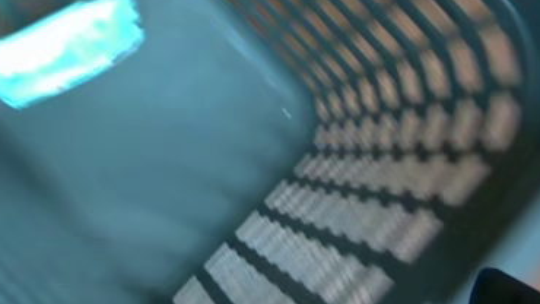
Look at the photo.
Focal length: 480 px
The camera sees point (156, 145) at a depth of 40.5 cm.
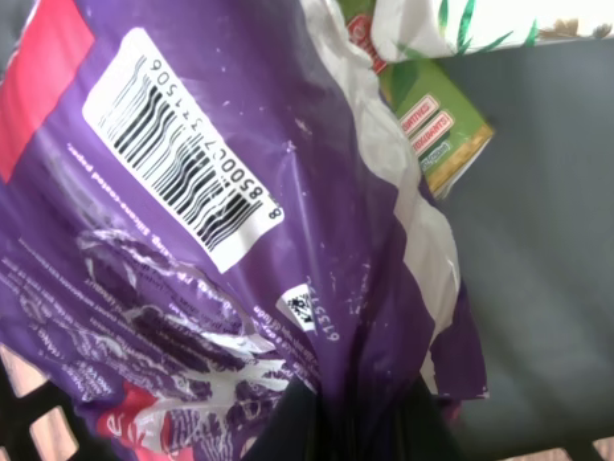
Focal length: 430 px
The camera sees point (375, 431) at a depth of 6.7 cm.
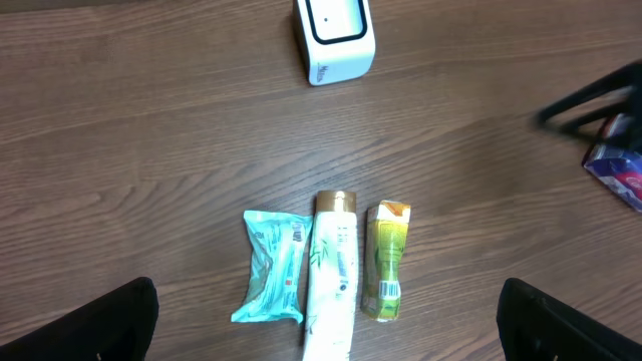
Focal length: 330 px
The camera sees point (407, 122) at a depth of 46.8 cm.
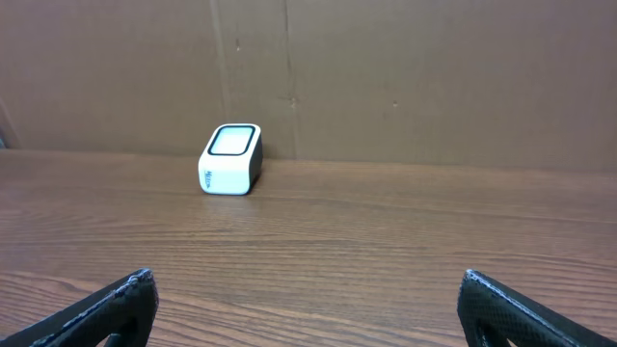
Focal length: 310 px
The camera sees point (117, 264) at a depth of 38.8 cm.
